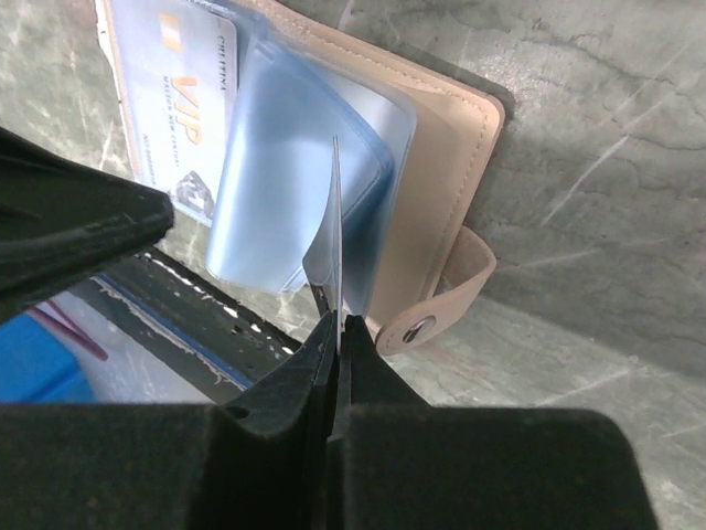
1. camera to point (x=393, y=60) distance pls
about 125 millimeters
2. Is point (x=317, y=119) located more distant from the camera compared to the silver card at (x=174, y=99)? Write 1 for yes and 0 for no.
0
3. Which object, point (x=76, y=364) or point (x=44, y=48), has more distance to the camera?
point (x=76, y=364)
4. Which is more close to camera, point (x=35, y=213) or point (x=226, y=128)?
point (x=35, y=213)
